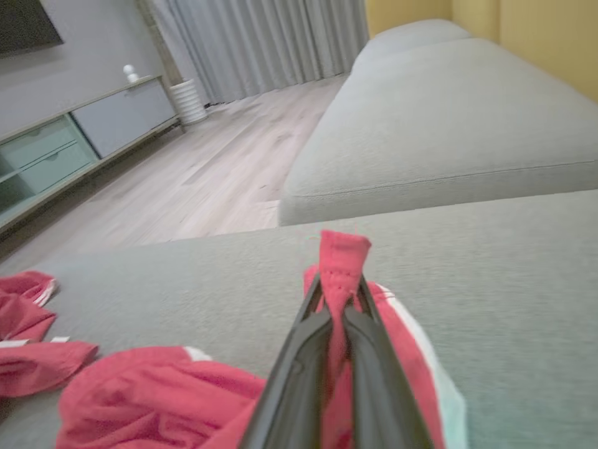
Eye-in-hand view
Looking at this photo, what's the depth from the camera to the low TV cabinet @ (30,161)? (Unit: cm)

The low TV cabinet @ (30,161) is at a depth of 181.5 cm.

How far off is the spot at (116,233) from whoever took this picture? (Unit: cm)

The estimated depth of the spot at (116,233) from the camera is 149.9 cm.

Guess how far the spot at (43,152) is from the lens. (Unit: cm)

The spot at (43,152) has a depth from the camera of 188.3 cm.

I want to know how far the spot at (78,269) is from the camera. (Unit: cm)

The camera is separated from the spot at (78,269) by 43.6 cm.

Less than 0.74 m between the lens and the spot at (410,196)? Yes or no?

yes

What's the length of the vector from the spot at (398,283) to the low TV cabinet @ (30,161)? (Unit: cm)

Between the spot at (398,283) and the low TV cabinet @ (30,161), the distance is 223.8 cm.

